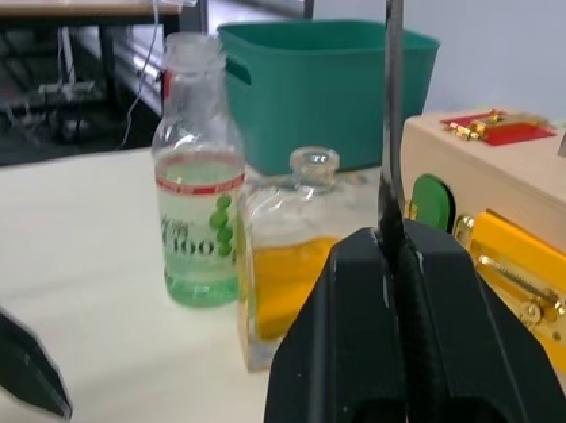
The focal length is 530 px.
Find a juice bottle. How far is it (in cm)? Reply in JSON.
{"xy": [198, 212], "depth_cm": 36.9}
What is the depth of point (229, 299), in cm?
41.0
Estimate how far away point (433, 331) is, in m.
0.065
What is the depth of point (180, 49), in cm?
33.0
